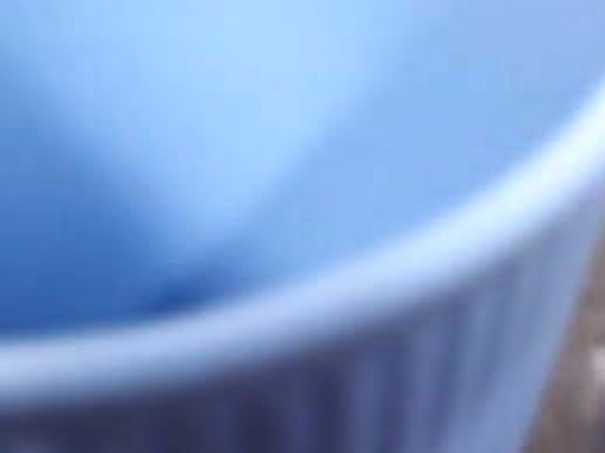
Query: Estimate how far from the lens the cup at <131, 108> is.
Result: 13.1 cm.
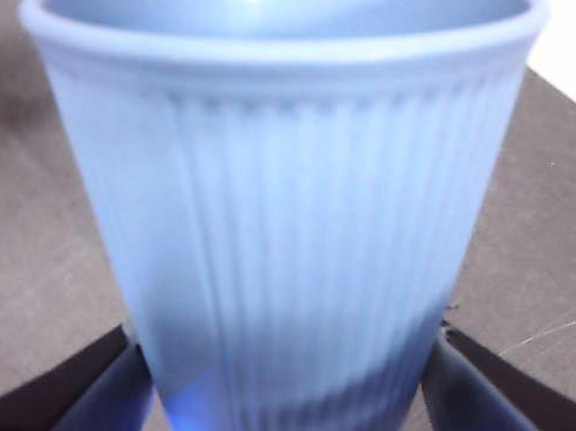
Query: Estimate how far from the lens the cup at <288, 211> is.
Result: 6.3 cm.
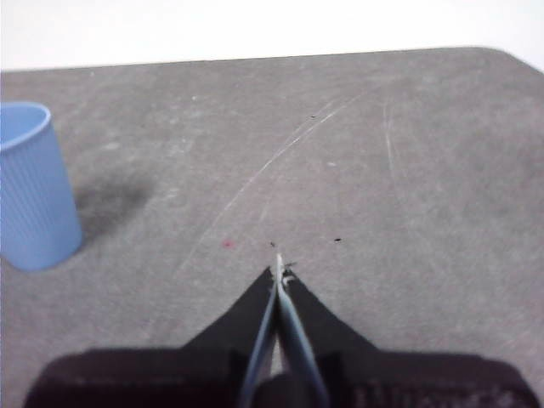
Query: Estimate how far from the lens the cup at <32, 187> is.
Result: 25.8 cm.
